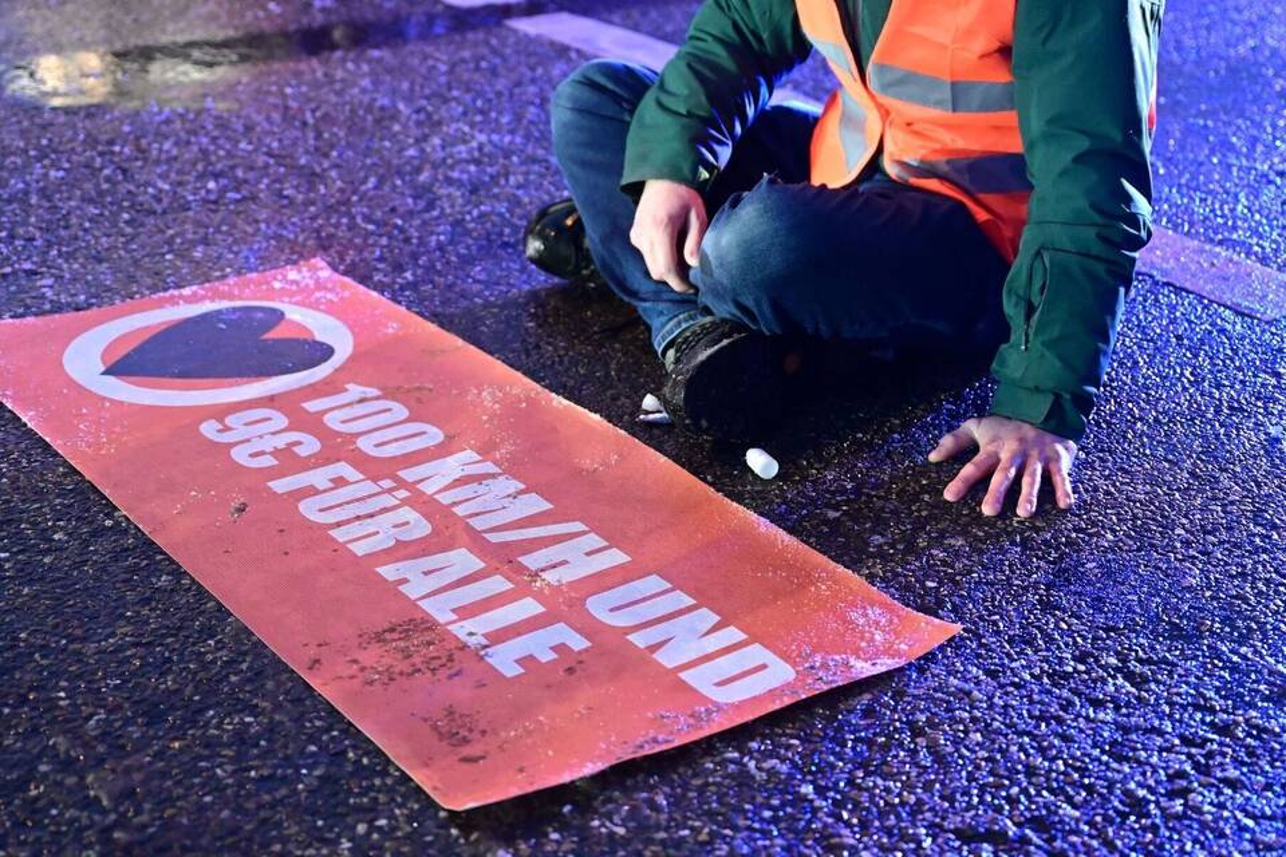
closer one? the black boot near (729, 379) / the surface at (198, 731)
surface at (198, 731)
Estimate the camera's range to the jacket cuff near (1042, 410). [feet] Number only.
9
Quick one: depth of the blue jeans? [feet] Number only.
10
